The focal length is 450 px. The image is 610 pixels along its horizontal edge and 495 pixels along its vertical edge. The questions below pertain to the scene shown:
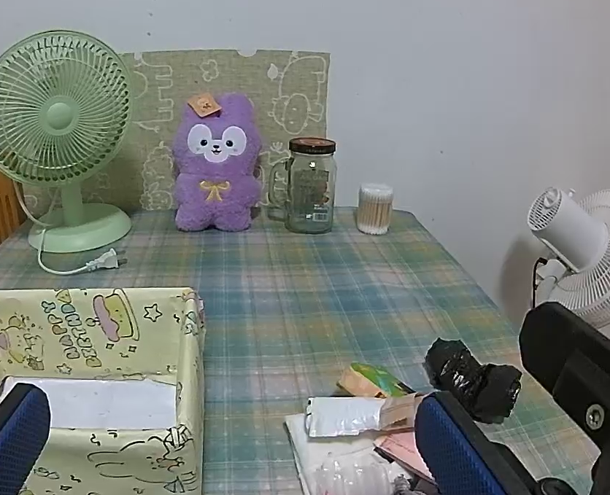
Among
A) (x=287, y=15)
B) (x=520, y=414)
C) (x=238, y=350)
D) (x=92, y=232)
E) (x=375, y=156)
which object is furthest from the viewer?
(x=375, y=156)

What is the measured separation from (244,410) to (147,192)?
528 mm

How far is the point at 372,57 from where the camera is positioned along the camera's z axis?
0.737 meters

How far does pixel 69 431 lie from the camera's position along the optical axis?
19.1 centimetres

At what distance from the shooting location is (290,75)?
2.391 feet

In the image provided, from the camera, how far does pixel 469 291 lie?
573 millimetres

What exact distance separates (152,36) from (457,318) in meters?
0.626

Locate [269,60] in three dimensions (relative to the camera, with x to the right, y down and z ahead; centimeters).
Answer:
(-5.1, -31.5, 71.3)

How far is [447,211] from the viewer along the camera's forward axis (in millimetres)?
878

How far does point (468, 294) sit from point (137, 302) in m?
0.416

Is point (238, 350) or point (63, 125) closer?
point (238, 350)

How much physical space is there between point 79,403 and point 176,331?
0.105 meters

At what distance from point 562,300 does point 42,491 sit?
86.7cm

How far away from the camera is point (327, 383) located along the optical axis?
0.394 metres

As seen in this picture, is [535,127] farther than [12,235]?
Yes

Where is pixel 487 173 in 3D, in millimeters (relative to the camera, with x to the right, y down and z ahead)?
(377, -151, 861)

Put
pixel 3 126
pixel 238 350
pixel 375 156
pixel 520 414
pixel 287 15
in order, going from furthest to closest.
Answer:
pixel 375 156 → pixel 287 15 → pixel 3 126 → pixel 238 350 → pixel 520 414

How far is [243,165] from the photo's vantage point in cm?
69.0

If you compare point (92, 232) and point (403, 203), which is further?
point (403, 203)

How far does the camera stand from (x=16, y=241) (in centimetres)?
62.0

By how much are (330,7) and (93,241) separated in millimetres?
550

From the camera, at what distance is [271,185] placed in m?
0.797

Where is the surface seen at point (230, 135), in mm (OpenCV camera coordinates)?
(-114, -177, 684)
